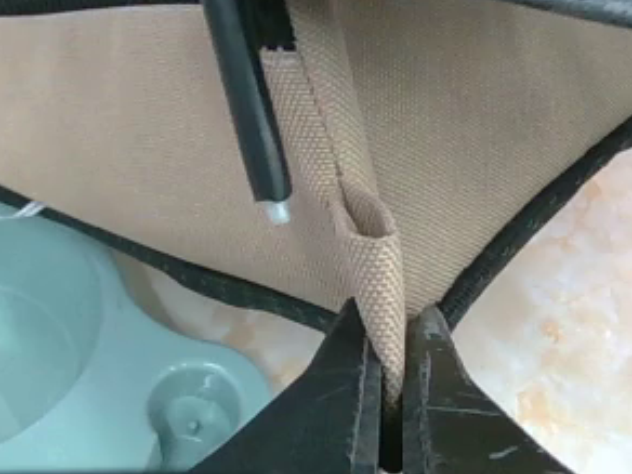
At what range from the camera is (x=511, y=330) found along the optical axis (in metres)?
0.430

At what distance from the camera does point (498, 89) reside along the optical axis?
0.488ft

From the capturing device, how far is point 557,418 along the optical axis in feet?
1.320

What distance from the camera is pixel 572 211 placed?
0.488 m

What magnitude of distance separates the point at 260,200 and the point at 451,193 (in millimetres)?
40

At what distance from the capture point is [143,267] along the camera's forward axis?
1.297 feet

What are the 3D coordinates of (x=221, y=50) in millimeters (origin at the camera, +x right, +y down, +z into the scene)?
(-13, -26, 117)

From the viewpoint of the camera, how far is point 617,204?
1.633ft

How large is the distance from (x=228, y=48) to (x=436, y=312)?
0.053 meters

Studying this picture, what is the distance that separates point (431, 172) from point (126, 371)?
8.41 inches

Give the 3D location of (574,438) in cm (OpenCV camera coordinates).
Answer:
(12.4, 9.6, 39.7)

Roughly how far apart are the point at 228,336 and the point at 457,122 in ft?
0.901

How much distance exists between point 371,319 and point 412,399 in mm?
17

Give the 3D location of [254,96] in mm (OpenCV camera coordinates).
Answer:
(-8, -19, 118)

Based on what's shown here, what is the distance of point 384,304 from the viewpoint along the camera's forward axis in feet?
0.376

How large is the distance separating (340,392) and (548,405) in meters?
0.330

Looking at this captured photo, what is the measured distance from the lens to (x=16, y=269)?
1.272 feet

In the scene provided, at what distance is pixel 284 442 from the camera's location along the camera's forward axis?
0.287 feet
